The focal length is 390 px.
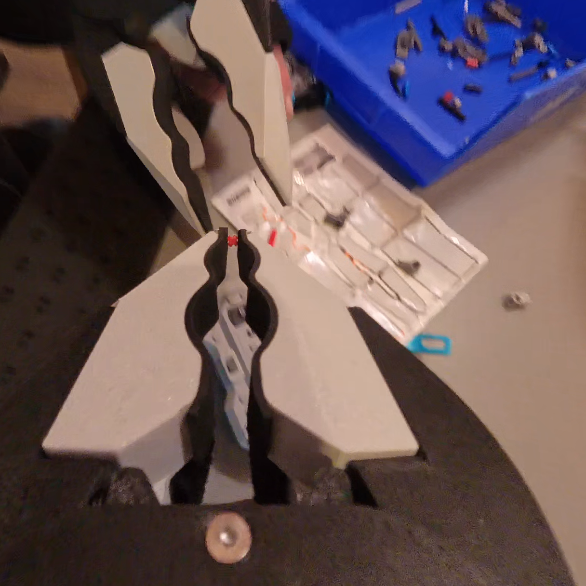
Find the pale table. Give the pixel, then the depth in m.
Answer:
(547,434), 0.275 m

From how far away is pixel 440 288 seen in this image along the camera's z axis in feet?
0.967

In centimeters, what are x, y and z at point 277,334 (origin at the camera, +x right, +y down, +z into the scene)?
(-0.4, 0.9, 8.8)

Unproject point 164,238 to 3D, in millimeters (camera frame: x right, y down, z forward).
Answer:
(-95, -40, 267)

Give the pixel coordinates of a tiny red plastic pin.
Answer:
(232, 240)

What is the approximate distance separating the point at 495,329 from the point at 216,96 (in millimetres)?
245

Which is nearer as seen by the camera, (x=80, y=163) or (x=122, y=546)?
(x=122, y=546)

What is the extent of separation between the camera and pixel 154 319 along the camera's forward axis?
87 millimetres

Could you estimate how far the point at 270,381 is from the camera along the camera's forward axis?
7.7 centimetres

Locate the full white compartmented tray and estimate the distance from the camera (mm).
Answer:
(397, 259), 298 mm

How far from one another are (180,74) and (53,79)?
1.420 meters

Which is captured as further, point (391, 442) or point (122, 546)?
point (391, 442)

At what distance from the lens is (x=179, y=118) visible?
0.203 meters

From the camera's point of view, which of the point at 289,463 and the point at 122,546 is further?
the point at 289,463

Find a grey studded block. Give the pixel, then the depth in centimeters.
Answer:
(232, 353), 21.5 centimeters

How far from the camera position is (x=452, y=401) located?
7.9 cm

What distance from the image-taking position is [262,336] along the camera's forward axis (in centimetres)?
10.6

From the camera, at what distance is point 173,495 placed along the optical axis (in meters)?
0.212

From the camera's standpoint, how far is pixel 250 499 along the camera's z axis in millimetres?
223

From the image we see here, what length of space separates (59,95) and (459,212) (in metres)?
1.436

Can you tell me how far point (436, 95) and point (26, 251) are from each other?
36.9 cm
